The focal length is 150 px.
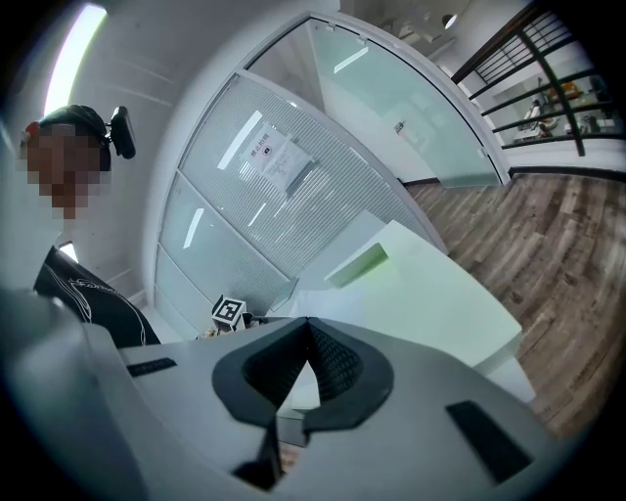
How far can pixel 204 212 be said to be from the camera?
122.8 centimetres

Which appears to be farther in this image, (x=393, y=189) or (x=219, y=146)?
(x=219, y=146)

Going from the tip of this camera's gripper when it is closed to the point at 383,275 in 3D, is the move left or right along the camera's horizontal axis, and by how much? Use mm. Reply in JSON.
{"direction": "right", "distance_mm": 160}

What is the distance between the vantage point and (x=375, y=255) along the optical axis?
337 mm

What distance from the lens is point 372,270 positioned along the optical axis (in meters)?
0.352

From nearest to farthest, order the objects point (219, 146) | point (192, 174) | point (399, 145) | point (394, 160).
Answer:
point (219, 146) → point (192, 174) → point (399, 145) → point (394, 160)

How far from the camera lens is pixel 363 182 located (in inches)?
37.27

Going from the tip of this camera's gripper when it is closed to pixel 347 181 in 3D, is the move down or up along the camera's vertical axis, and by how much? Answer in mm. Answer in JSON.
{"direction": "up", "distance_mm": 498}

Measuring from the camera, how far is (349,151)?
35.25 inches

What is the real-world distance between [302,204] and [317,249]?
1.180 ft

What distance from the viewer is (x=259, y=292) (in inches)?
55.05

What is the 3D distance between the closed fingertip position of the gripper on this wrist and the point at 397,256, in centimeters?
17.7

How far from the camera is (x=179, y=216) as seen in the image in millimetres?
1310

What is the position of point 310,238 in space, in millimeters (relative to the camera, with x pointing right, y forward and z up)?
(-19, 1131, 59)

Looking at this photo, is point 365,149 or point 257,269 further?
point 257,269

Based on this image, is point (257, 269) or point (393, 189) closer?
point (393, 189)

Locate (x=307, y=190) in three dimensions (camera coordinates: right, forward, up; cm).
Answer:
(-3.9, 102.4, 39.9)

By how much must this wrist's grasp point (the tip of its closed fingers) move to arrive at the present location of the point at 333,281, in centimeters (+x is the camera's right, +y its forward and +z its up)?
(6.2, 29.5, -4.5)

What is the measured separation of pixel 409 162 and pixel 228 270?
2.872 metres

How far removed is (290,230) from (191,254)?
4.277 feet

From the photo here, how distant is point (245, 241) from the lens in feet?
4.038

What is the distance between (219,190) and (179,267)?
51.19 inches

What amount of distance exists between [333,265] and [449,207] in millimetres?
1632

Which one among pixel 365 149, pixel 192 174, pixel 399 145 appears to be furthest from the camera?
pixel 399 145

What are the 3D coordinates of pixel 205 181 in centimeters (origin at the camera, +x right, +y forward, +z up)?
(-98.6, 112.8, 59.3)

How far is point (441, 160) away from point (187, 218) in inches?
115.70

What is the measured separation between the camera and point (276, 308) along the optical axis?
892mm
